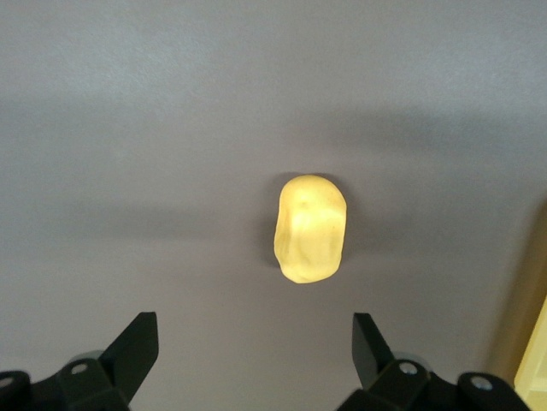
In reality, the potato is 5.4 cm wide.
At full length, the potato measures close to 8.7 cm.
